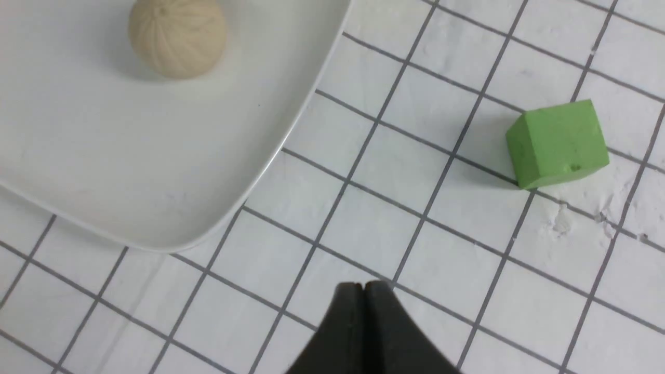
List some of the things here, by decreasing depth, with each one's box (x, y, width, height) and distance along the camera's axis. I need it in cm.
- white tray: [0, 0, 351, 252]; 26.9 cm
- beige wooden ball: [129, 0, 97, 79]; 24.0 cm
- green cube: [506, 100, 103, 89]; 23.0 cm

